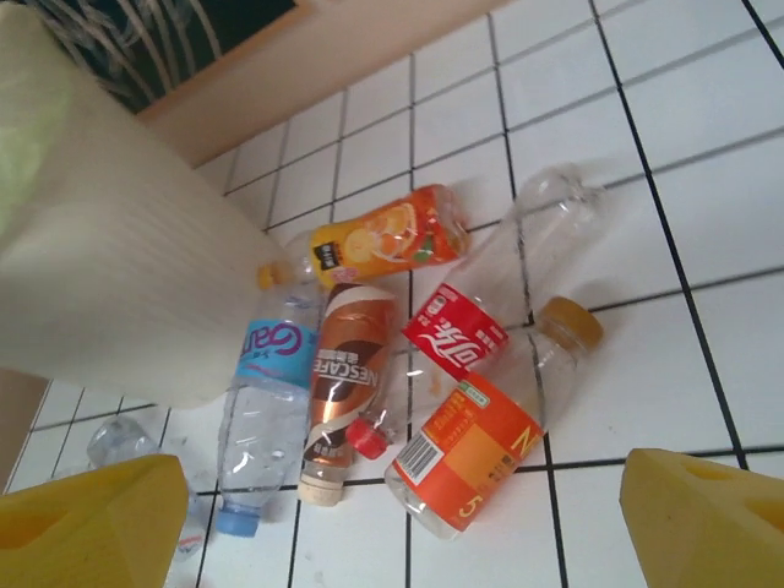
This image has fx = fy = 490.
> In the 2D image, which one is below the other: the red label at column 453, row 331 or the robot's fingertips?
In the 2D image, the robot's fingertips are below the red label at column 453, row 331.
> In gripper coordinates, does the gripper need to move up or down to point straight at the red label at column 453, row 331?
You'd move down.
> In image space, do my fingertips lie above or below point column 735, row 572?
The fingertips appear above point column 735, row 572 in the shot.
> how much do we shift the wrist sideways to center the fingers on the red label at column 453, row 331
Probably 37 millimeters right.
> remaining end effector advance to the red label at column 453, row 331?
Still 202 millimeters.
